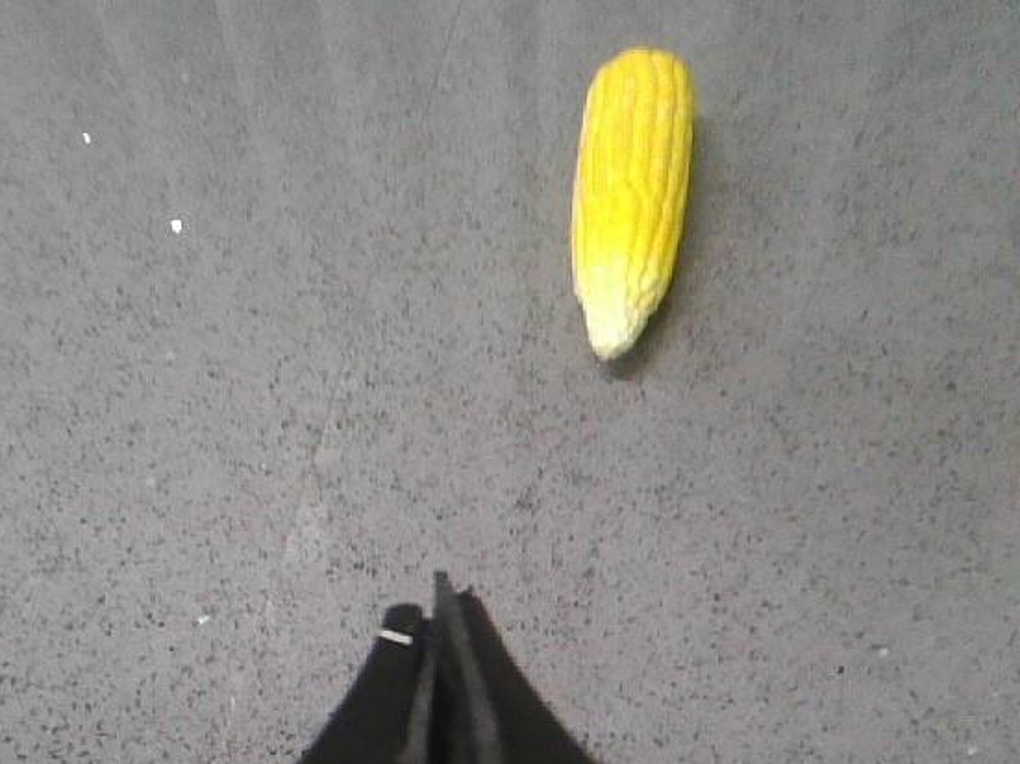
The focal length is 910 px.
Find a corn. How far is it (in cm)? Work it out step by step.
Pixel: (635, 139)
Edges: (574, 197), (682, 211)
Span in pixels = √((682 - 574)² + (211 - 197)²) = 109 px
Real span ≈ 4.5 cm
Depth = focal length · real span / span in pixels = 910 · 4.5 / 109 = 37.6 cm
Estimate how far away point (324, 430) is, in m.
0.365
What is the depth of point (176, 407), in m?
0.379
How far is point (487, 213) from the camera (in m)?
0.445
